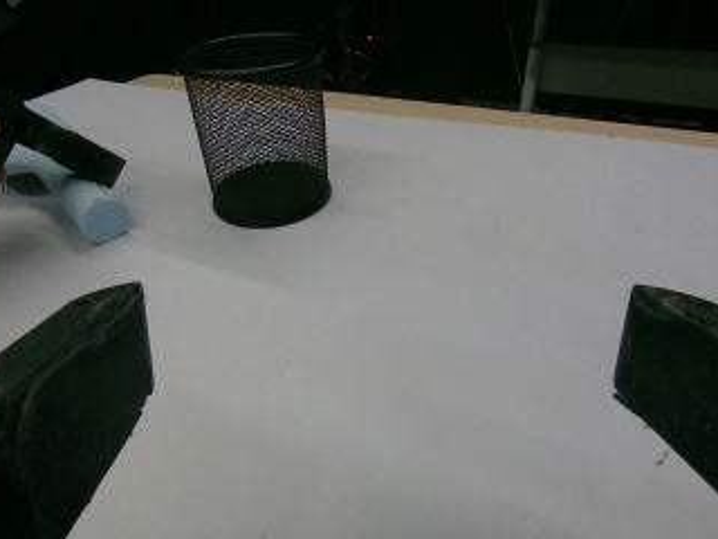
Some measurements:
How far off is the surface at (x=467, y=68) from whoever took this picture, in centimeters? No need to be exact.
approx. 175 cm
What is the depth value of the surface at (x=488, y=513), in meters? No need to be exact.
approx. 0.17 m
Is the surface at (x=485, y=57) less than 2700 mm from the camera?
yes
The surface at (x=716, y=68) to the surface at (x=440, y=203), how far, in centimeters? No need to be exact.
approx. 146 cm
